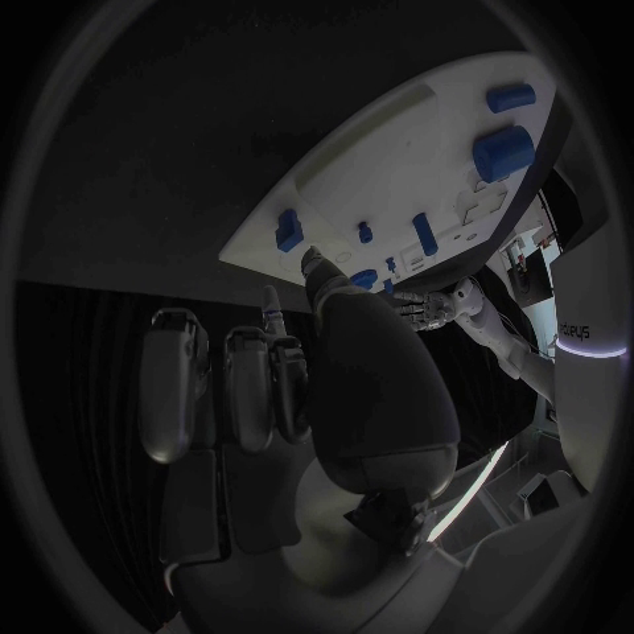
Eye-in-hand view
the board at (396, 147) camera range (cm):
9.4
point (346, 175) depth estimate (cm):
11.1
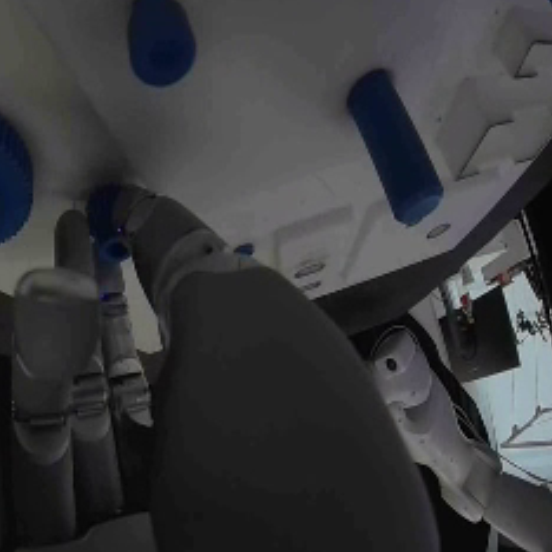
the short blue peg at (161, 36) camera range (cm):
5.2
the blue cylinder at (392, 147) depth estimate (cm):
9.3
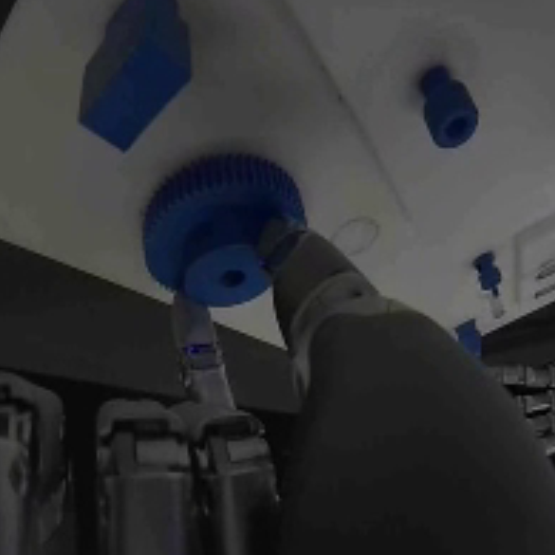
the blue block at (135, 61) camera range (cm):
6.5
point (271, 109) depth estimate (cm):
11.2
